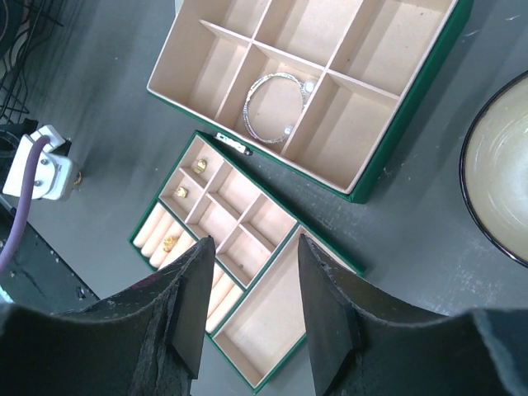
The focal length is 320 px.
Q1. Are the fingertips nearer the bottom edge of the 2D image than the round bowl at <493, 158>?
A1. yes

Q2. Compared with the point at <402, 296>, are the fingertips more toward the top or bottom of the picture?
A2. top

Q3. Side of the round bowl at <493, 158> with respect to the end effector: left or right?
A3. right

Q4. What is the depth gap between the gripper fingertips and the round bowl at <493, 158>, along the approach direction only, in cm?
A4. 7.8 centimeters

